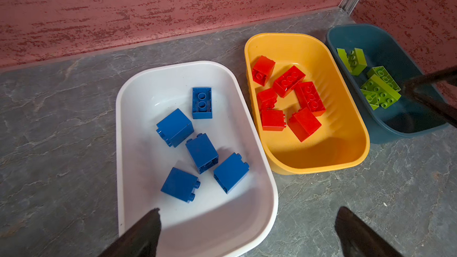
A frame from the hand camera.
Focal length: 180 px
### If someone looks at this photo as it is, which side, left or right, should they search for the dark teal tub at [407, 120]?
right

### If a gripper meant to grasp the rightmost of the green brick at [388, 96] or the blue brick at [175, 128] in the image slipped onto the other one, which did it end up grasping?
the blue brick

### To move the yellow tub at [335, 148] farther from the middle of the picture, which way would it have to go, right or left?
right

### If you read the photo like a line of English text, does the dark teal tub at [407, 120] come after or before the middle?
after

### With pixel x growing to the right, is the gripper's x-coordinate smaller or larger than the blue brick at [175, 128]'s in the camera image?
larger

